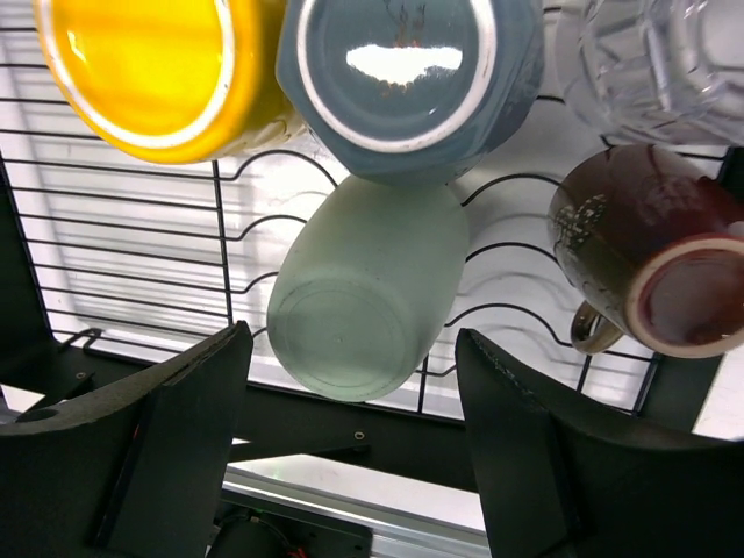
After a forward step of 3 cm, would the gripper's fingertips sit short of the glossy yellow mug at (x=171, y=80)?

Yes.

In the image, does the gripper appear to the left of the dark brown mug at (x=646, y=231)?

Yes.

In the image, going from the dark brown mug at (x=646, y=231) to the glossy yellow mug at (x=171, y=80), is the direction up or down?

Up.

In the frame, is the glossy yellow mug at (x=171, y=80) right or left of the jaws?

Left.

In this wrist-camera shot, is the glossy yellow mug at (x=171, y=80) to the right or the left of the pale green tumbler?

Left.

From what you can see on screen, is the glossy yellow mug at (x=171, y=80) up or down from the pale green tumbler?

Up.

